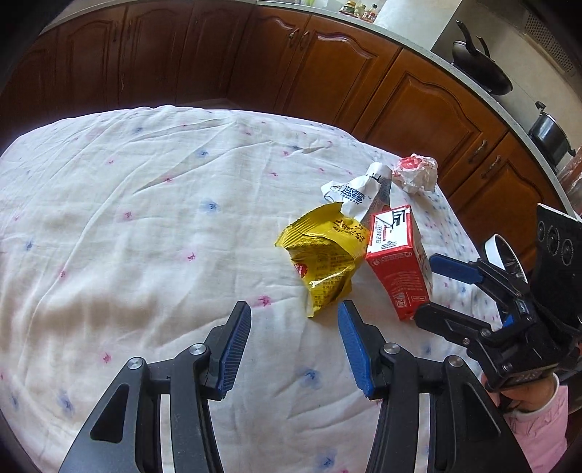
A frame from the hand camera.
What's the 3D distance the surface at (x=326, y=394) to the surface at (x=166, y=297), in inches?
Close to 4.8 inches.
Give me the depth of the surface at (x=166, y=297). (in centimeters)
12.7 centimeters from the camera.
